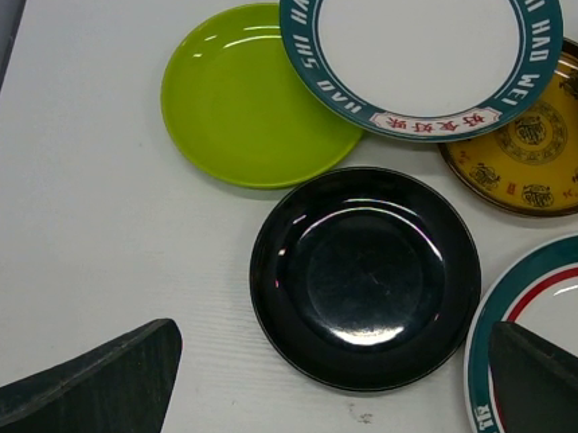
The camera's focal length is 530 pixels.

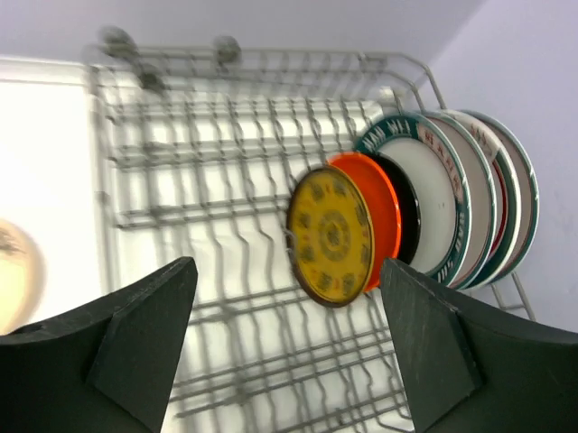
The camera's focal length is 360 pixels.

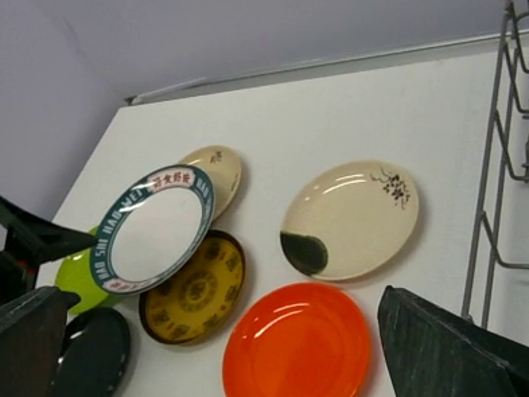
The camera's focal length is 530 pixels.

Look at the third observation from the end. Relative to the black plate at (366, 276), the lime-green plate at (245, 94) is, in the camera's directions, 0.088 m to the left, 0.133 m up and 0.035 m forward.
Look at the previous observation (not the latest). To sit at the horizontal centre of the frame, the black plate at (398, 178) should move left.
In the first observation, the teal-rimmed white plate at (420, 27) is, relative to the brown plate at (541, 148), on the left.
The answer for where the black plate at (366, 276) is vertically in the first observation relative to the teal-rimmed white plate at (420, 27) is down.
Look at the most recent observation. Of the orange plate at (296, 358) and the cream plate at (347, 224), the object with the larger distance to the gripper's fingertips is the cream plate.
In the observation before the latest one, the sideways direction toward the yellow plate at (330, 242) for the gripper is right.
